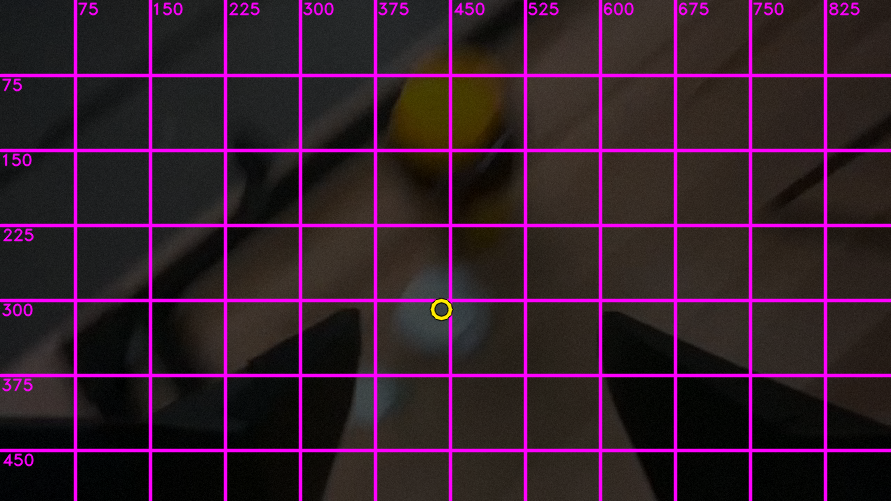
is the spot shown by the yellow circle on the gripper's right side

nope

